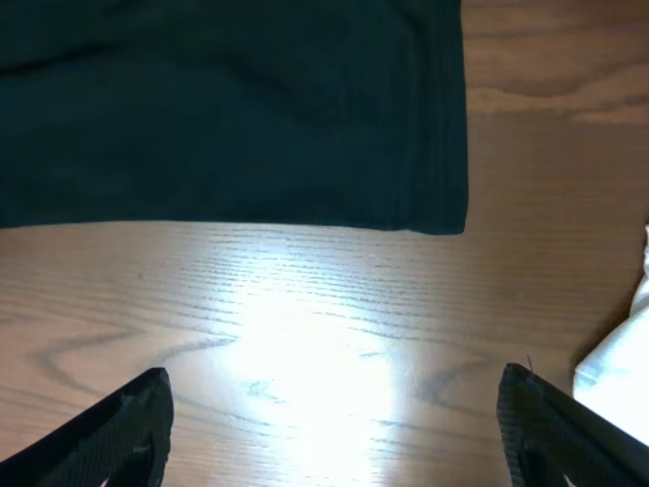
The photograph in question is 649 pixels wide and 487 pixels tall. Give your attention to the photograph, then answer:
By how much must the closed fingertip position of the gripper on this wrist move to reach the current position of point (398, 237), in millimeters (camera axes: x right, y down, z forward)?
(52, -39, 221)

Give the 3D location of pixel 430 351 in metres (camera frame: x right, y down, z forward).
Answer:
(0.082, 0.083, 0.337)

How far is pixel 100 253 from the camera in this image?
34.9cm

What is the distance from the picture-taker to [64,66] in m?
0.31

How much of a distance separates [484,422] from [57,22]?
434 mm

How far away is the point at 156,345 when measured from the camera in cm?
36.7

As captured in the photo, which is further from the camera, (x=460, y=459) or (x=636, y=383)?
(x=460, y=459)

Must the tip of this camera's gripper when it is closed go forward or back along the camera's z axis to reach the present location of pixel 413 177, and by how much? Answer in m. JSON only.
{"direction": "forward", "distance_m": 0.208}

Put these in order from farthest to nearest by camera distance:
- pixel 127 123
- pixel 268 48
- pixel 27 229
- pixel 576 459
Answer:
pixel 27 229
pixel 127 123
pixel 268 48
pixel 576 459

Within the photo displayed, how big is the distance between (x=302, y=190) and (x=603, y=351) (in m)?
0.24

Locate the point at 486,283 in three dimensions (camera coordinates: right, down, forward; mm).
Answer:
(118, 29, 317)

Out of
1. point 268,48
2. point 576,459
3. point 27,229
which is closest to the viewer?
point 576,459

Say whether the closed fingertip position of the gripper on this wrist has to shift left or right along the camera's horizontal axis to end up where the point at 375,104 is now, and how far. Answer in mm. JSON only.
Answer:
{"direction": "right", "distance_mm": 33}

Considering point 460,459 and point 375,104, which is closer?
point 375,104

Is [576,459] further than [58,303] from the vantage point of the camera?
No

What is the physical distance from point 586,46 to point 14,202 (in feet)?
1.39

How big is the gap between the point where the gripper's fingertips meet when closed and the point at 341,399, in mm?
280

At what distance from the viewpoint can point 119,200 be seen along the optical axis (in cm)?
33.4

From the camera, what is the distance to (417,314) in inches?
13.01

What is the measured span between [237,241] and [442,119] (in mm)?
171

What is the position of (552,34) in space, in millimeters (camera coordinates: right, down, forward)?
(142, -130, 267)

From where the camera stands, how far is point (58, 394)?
0.39 metres

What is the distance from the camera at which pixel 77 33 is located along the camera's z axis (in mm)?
303

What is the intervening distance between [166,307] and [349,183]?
17.9cm

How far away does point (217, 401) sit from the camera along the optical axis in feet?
1.23

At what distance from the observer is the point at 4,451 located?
1.381 feet

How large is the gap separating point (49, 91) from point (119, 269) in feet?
0.46
